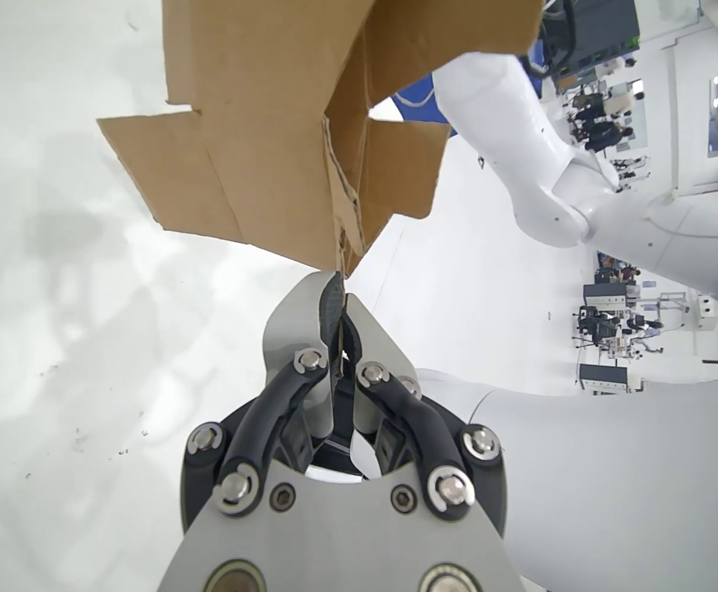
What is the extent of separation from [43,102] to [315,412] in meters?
0.33

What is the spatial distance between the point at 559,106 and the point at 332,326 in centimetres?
687.7

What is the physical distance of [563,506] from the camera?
262 millimetres

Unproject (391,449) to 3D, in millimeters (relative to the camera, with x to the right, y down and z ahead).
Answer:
(9, 44, 81)

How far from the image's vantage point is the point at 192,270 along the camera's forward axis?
0.28 meters

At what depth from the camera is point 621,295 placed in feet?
17.41

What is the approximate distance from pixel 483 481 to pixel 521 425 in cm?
33.2

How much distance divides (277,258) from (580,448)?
0.39 metres

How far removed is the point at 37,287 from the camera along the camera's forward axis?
193 mm

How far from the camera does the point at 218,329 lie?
11.60 inches

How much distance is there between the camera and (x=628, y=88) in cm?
457.6

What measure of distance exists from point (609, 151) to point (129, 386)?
7849 mm

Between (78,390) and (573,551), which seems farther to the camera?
(573,551)

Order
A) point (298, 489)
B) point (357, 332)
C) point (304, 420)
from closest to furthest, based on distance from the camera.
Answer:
point (298, 489), point (304, 420), point (357, 332)

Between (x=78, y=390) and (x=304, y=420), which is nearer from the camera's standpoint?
(x=304, y=420)

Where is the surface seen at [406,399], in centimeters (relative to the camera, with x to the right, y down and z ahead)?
(1.4, 2.9, 8.1)

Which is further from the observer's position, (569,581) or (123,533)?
(569,581)

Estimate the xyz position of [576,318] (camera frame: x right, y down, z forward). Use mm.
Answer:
(3875, 407, 5173)

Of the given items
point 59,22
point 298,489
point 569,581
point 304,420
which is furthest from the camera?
point 569,581

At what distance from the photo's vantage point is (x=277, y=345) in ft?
0.32

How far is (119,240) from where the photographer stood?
234 mm

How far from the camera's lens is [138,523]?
23.2cm

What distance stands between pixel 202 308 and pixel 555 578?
44.5cm
